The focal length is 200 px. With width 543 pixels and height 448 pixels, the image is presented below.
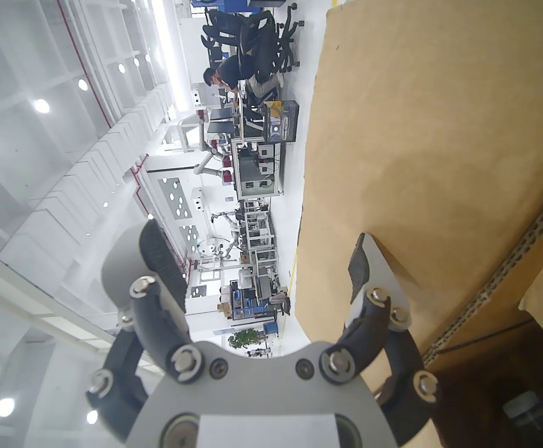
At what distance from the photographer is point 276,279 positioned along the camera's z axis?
571.7cm

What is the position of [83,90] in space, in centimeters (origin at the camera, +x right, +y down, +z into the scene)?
(-476.1, -354.7, 489.0)

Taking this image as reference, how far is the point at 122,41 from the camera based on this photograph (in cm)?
549.4

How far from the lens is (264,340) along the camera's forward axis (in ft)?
22.983

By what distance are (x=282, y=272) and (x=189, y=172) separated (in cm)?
551.0

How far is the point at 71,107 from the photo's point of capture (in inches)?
178.60

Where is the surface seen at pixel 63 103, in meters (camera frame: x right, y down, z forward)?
(-4.641, -2.829, 4.258)

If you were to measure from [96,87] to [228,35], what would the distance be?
16.702 feet

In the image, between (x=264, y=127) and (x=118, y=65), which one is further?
(x=118, y=65)

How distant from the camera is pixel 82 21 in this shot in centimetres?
402.0

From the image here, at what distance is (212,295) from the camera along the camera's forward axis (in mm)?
7087

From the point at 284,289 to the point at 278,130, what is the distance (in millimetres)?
3387

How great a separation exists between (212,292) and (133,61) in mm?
8028

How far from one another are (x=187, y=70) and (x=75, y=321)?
7.701m

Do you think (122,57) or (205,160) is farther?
(122,57)

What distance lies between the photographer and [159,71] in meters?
6.591

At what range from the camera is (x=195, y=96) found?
23.423 feet

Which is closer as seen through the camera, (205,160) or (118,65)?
(205,160)

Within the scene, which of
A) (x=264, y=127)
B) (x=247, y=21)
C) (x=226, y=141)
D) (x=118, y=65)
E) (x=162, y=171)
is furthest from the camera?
(x=162, y=171)

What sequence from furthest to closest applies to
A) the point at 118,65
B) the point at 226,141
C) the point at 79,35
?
1. the point at 118,65
2. the point at 79,35
3. the point at 226,141

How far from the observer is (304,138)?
93.57 inches

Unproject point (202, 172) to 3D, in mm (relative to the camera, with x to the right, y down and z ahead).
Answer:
(-1143, -997, 3735)

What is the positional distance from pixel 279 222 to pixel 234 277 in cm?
319.9
